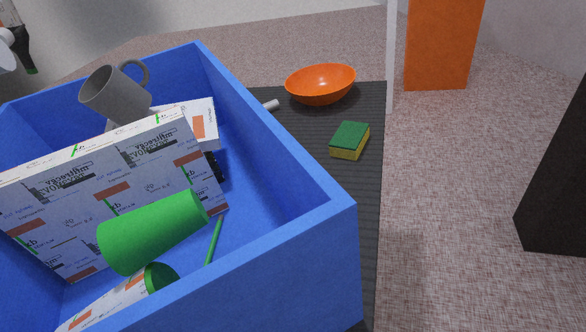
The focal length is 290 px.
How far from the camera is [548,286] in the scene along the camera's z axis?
107.9cm

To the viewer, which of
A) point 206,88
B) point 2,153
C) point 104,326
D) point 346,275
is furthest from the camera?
point 206,88

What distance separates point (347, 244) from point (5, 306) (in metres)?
0.43

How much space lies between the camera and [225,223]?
0.51 metres

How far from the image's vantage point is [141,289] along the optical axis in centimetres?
28.6

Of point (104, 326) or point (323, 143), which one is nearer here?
point (104, 326)

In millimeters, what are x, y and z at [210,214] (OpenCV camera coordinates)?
(-150, 88, 520)

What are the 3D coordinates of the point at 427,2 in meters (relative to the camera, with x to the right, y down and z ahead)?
(0.879, -1.069, 1.865)

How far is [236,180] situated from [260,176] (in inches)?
2.04

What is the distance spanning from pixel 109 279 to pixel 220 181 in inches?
9.78

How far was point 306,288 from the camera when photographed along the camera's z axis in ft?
0.82

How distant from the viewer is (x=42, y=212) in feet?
1.30

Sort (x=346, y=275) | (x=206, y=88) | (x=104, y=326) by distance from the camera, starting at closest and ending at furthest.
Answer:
(x=104, y=326)
(x=346, y=275)
(x=206, y=88)

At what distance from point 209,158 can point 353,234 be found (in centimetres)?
38.8

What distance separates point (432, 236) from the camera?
1.32 metres

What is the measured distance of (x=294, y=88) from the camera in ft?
2.63

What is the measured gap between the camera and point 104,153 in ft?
1.29

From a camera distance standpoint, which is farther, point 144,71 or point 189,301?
point 144,71

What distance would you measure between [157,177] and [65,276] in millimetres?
221

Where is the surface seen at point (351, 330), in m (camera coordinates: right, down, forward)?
(0.071, 0.201, 0.349)

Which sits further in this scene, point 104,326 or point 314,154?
point 314,154

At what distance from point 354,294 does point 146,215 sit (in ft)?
0.78

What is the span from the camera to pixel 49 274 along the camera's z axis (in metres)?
0.45
